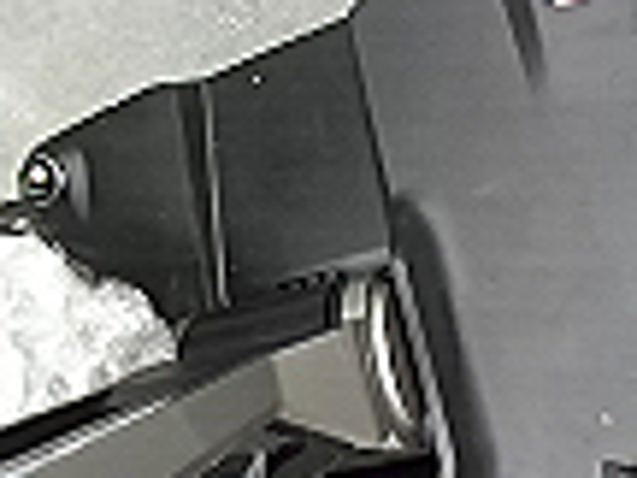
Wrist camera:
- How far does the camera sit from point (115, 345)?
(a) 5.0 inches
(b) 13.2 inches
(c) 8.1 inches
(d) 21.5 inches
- b
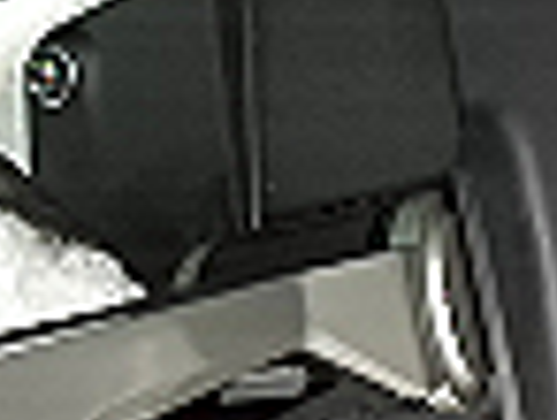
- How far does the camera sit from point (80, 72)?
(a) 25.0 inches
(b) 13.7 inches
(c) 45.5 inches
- a
